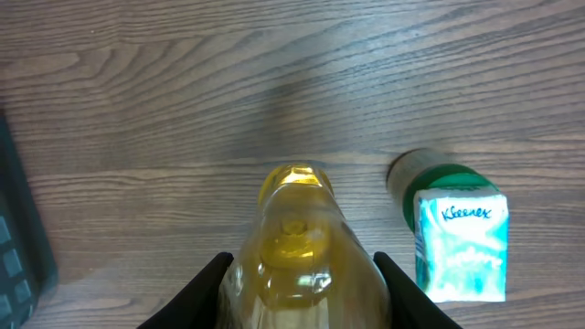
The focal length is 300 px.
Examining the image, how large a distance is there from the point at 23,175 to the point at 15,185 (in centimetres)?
1.5

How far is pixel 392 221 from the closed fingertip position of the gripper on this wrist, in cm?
23.7

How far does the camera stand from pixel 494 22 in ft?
0.830

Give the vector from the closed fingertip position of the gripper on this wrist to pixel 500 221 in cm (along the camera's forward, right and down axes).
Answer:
(8.9, 13.0, 0.2)

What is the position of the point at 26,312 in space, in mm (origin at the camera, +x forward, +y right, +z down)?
(313, -283, 156)

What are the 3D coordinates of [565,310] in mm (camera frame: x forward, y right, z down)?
(314, 289, 154)

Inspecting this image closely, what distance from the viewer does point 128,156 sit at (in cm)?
31.4

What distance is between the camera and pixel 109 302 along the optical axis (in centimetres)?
36.6

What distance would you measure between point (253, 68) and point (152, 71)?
0.102m

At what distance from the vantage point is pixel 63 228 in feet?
1.127

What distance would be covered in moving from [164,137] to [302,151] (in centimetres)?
14.2

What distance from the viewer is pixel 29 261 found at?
317mm

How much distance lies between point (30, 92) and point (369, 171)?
360 millimetres

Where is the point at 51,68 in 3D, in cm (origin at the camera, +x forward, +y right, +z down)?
(29.9, -24.6, -9.8)

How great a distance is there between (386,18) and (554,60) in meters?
0.151

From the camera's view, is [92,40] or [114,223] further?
[114,223]

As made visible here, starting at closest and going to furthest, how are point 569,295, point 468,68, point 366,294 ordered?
point 366,294
point 468,68
point 569,295

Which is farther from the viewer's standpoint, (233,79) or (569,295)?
(569,295)

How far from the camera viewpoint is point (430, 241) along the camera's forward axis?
0.193 meters

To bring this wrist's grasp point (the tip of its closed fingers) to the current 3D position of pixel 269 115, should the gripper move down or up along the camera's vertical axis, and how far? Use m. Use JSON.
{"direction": "up", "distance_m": 0.082}

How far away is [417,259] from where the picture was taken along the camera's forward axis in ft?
0.696

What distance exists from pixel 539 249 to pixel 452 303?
104mm

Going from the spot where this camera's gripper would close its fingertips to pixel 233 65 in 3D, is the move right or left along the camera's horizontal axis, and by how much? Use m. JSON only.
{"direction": "left", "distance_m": 0.056}

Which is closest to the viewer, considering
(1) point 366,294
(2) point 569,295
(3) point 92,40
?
(1) point 366,294

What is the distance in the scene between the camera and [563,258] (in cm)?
30.0

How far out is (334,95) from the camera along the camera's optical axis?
0.281 meters

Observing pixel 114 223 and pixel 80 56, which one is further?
pixel 114 223
